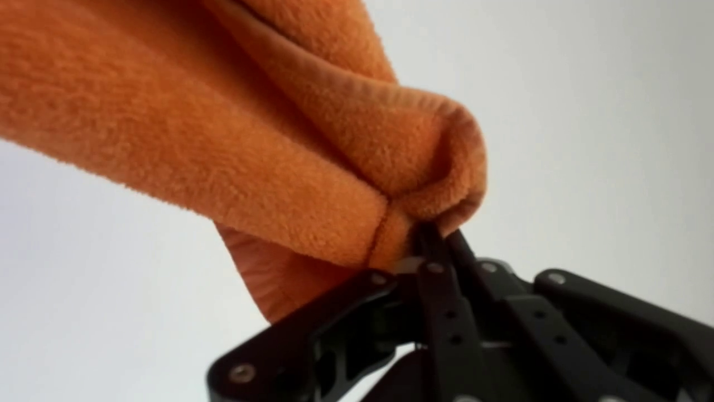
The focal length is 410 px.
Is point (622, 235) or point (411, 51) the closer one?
point (411, 51)

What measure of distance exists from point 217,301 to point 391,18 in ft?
1.272

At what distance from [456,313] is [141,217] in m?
0.441

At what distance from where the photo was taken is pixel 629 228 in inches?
23.82

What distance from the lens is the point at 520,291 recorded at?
0.109m

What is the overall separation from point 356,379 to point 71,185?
440mm

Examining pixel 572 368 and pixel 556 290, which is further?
pixel 556 290

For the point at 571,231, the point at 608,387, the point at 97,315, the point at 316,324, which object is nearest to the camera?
the point at 608,387

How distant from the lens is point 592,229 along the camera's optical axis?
1.939 feet

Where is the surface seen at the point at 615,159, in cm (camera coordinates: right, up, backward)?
(35.6, 5.9, -57.2)

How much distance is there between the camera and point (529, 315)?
95mm

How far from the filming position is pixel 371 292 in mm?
112

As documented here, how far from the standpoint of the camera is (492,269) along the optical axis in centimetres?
12.5

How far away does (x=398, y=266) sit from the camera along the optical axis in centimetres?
13.7

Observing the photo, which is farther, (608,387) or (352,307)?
(352,307)

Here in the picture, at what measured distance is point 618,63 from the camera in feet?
1.777

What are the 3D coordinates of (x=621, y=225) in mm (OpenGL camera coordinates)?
(383, -35, -601)

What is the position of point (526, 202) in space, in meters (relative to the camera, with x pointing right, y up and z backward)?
(0.225, -0.001, -0.555)

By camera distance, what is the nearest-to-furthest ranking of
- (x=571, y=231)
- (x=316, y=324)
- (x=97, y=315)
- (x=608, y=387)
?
1. (x=608, y=387)
2. (x=316, y=324)
3. (x=97, y=315)
4. (x=571, y=231)

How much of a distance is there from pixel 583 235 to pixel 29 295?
27.32 inches

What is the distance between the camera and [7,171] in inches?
16.16

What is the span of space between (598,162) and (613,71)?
12.1 centimetres

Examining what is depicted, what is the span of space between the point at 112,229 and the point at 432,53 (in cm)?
41.0
